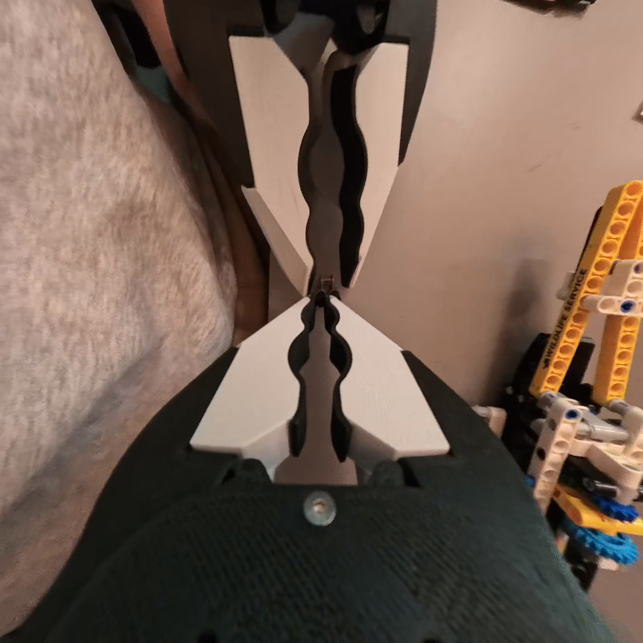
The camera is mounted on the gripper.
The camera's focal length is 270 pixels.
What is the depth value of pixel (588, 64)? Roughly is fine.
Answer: 15 centimeters.
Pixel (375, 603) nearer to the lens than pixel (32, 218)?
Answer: Yes.
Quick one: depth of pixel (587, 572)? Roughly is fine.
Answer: 14 centimeters.
